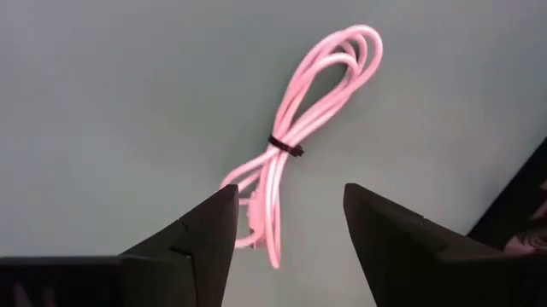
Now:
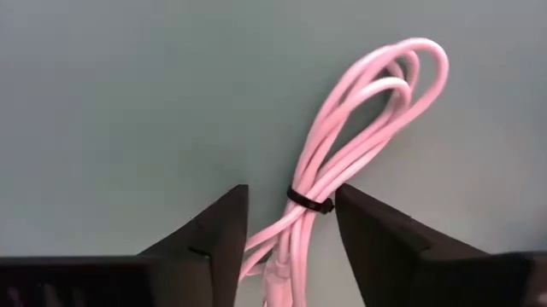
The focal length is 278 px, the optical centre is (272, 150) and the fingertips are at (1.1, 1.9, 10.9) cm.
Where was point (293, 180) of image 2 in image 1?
[273, 125]
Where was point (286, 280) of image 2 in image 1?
[262, 201]
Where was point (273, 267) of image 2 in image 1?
[254, 193]
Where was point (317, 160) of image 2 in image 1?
[290, 114]
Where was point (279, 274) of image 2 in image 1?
[257, 197]
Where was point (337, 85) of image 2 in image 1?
[305, 57]
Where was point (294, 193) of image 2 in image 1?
[272, 137]
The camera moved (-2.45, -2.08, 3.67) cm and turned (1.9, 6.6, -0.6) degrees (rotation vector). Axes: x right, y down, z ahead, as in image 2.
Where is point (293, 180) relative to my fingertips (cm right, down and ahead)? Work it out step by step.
In image 1: (273, 125)
Lens distortion: small
Without the rotation = (273, 125) rotated by (-1.9, -6.6, 0.6) degrees = (241, 134)
Shift in x = 241 - 293 = -52 px
Pixels from centre = 241 - 272 = -31 px
Depth = (focal length × move right - pixels from centre × move ahead) / shift = (278 × (-2.45) - (-31) × 3.67) / (-52) = (-681.1 - (-113.77)) / (-52) = -567.33 / (-52) = 10.9 cm
Right of the camera = (x - centre x) × depth / focal length = (293 - 272) × 10.9 / 278 = 0.8 cm
Down from the camera = (y - centre y) × depth / focal length = (180 - 150) × 10.9 / 278 = 1.2 cm
Offset = (right, down, depth) - fingertips = (0.8, 1.2, 10.9) - (1.1, 1.9, 10.9) = (-0.3, -0.7, 0.0) cm
Between the fingers? yes
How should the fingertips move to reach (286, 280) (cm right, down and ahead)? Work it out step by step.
In image 1: (262, 201)
Lens distortion: small
Without the rotation = (262, 201) rotated by (-1.9, -6.6, 0.6) degrees = (229, 211)
Shift in y = 211 - 280 = -69 px
Pixels from centre = 211 - 150 = 61 px
Depth = (focal length × move down - pixels from centre × move ahead) / shift = (278 × (-2.08) - 61 × 3.67) / (-69) = (-578.24 - 223.87) / (-69) = -802.11 / (-69) = 11.6 cm
Right of the camera = (x - centre x) × depth / focal length = (286 - 272) × 11.6 / 278 = 0.6 cm
Down from the camera = (y - centre y) × depth / focal length = (280 - 150) × 11.6 / 278 = 5.4 cm
Offset = (right, down, depth) - fingertips = (0.6, 5.4, 11.6) - (1.1, 1.9, 10.9) = (-0.5, 3.5, 0.7) cm
Between the fingers? no
